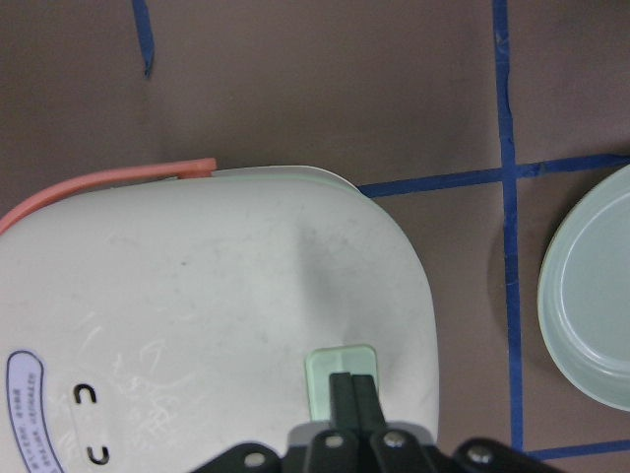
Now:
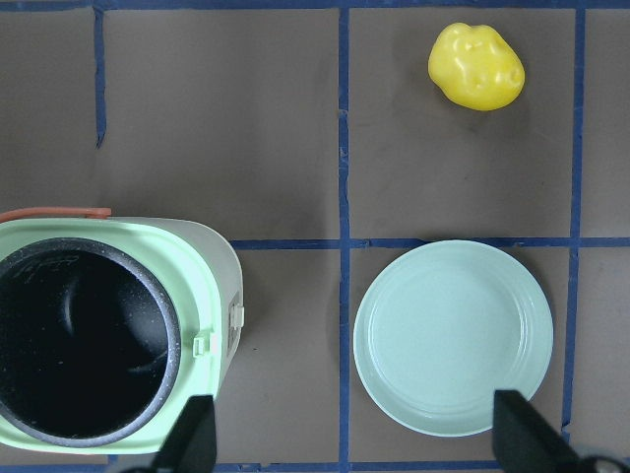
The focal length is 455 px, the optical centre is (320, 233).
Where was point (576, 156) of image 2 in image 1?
out of view
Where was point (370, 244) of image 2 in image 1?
[545, 170]
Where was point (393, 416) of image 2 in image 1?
[592, 395]
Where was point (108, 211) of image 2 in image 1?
[212, 163]
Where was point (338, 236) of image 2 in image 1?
[498, 164]
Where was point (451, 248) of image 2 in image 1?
out of view
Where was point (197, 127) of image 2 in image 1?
[285, 28]
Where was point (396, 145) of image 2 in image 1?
[578, 18]
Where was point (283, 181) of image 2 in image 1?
[417, 94]
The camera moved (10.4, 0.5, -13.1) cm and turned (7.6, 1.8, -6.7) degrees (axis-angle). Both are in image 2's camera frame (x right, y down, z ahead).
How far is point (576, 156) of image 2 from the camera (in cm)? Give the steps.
Match in image 1: out of view, so can't triangulate
Estimated depth ≈ 46.6 cm
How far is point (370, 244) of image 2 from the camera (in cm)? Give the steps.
Match in image 1: (545, 170)
Lens distortion: small
With the camera's turn undone = (545, 170) rotated by (-7.6, -1.8, 6.7) degrees = (528, 256)
Parallax in x = 528 − 370 = 158 px
Pixels from centre = 528 − 320 = 208 px
Depth = (focal length × move right − pixels from centre × move ahead) / parallax = (455 × 10.4 − 208 × (-13.1)) / 158 = (4732 − (-2724.8)) / 158 = 7456.8 / 158 = 47.2 cm
